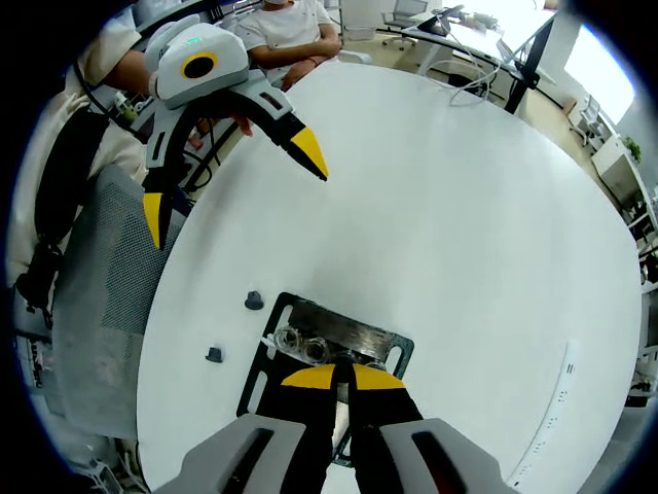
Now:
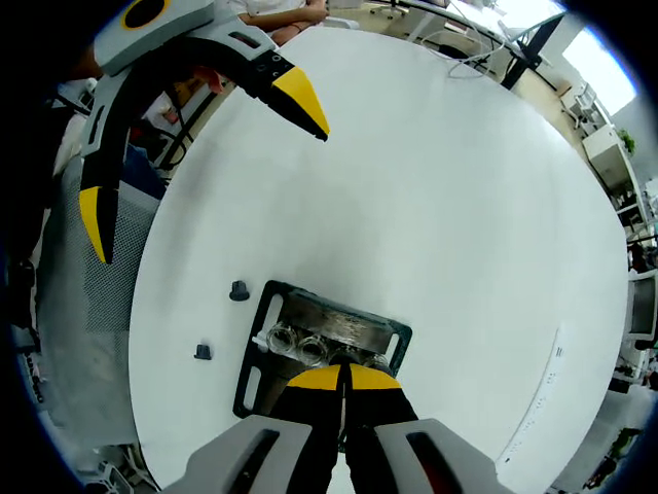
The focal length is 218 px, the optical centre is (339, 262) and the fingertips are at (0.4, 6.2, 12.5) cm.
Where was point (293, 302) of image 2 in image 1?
[301, 308]
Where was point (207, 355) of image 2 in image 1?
[218, 357]
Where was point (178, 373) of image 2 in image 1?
[187, 374]
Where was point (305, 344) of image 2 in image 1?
[309, 344]
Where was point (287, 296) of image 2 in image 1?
[296, 304]
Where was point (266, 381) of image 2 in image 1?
[272, 386]
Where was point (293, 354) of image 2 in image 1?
[298, 355]
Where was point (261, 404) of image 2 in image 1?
[264, 406]
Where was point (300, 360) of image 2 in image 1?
[304, 361]
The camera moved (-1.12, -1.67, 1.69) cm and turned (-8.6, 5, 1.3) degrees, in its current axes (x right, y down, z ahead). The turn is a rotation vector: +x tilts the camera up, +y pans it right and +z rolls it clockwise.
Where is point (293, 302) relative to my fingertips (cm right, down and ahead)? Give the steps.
Match in image 1: (301, 308)
Lens distortion: small
Corrected for the turn = (301, 308) rotated by (8.6, -5, -1.3) degrees = (283, 276)
Parallax in y = 276 − 302 = -26 px
Pixels from centre = 276 − 262 = 14 px
Depth = (focal length × move down − pixels from centre × move ahead) / parallax = (218 × (-1.67) − 14 × 1.69) / (-26) = (-364.06 − 23.66) / (-26) = -387.72 / (-26) = 14.9 cm
Right of the camera = (x − centre x) × depth / focal length = (293 − 339) × 14.9 / 218 = -3.1 cm
Down from the camera = (y − centre y) × depth / focal length = (302 − 262) × 14.9 / 218 = 2.7 cm
Offset = (right, down, depth) − fingertips = (-3.1, 2.7, 14.9) − (0.4, 6.2, 12.5) = (-3.5, -3.5, 2.4) cm
Between the fingers? no
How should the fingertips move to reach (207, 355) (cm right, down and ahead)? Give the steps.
Match in image 1: (218, 357)
Lens distortion: large, but it has little effect on this depth
Corrected for the turn = (218, 357) rotated by (8.6, -5, -1.3) degrees = (201, 327)
Parallax in y = 327 − 355 = -28 px
Pixels from centre = 327 − 262 = 65 px
Depth = (focal length × move down − pixels from centre × move ahead) / parallax = (218 × (-1.67) − 65 × 1.69) / (-28) = (-364.06 − 109.85) / (-28) = -473.91 / (-28) = 16.9 cm
Right of the camera ≈ -12.7 cm
Down from the camera ≈ 9.0 cm
Offset = (right, down, depth) − fingertips = (-12.7, 9.0, 16.9) − (0.4, 6.2, 12.5) = (-13.1, 2.8, 4.4) cm
Between the fingers? no
